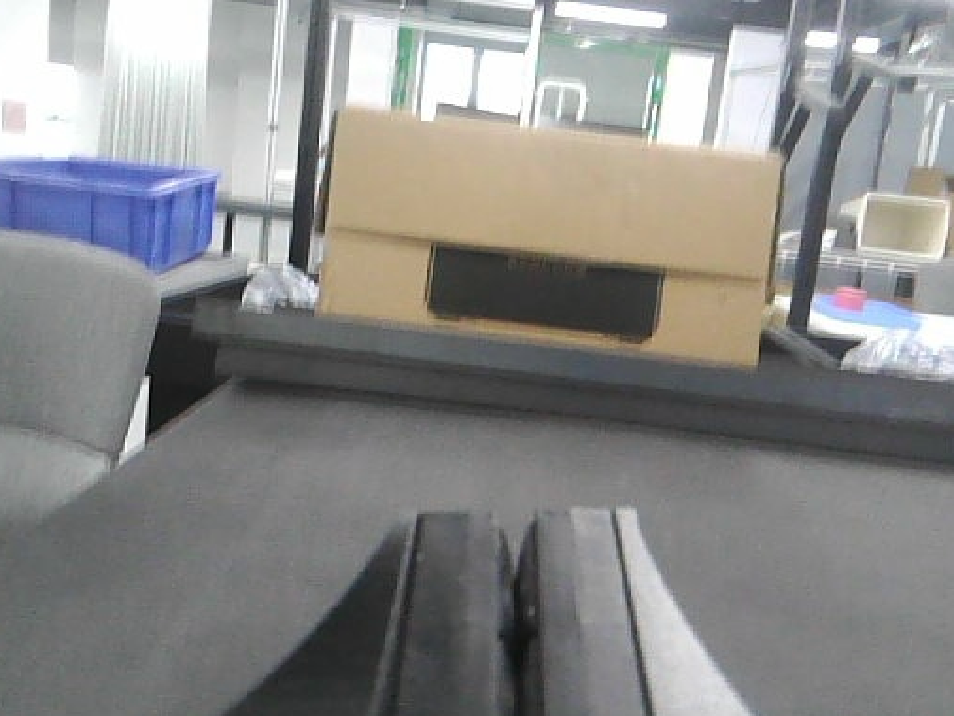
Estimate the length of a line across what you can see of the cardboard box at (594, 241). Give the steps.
Physical span ≈ 42.4 cm
Opposite edges: (330, 209), (767, 262)
Span in pixels = √((767 - 330)² + (262 - 209)²) = 440 px
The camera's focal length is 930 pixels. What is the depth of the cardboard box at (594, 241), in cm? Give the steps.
Depth = focal length × physical span / span in pixels = 930 × 42.4 / 440 = 89.6 cm
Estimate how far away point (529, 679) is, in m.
0.083
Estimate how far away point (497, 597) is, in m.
0.094
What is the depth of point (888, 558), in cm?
66.2
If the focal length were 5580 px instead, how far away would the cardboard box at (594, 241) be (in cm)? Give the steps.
Depth = focal length × physical span / span in pixels = 5580 × 42.4 / 440 = 537.7 cm
